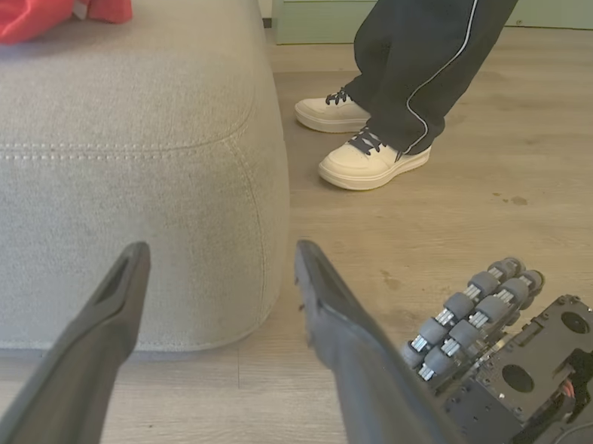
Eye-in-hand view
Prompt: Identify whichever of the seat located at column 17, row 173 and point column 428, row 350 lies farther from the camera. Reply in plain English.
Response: Point column 428, row 350 is the more distant one.

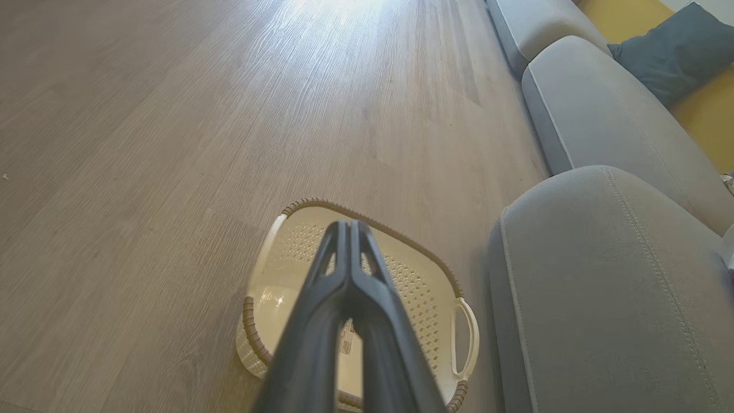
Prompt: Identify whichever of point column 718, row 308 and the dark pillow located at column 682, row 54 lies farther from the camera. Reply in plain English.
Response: The dark pillow located at column 682, row 54 is the more distant one.

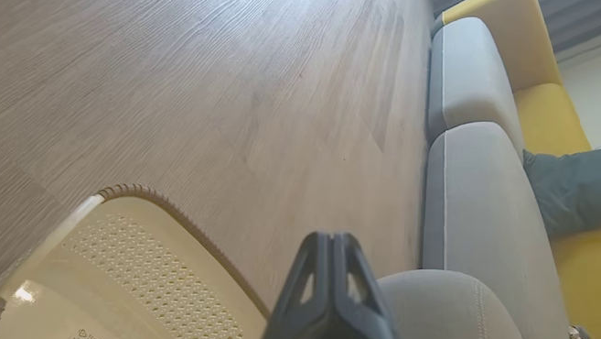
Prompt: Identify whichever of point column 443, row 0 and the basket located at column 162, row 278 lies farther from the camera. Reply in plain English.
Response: Point column 443, row 0 is the more distant one.

